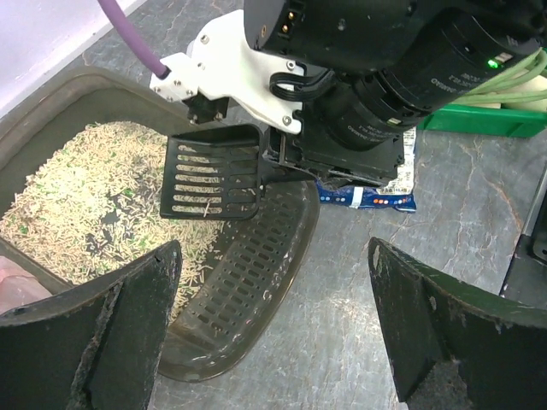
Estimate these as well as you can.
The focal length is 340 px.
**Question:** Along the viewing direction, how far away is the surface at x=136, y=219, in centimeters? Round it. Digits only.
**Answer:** 42

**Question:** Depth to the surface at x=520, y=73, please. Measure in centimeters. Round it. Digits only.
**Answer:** 43

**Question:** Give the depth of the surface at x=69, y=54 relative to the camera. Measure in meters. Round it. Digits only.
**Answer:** 0.54

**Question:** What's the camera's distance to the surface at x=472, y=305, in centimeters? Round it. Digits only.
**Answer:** 7

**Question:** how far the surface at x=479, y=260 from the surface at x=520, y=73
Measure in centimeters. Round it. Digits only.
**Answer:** 25

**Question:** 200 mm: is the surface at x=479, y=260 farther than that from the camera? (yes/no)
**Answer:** Yes.

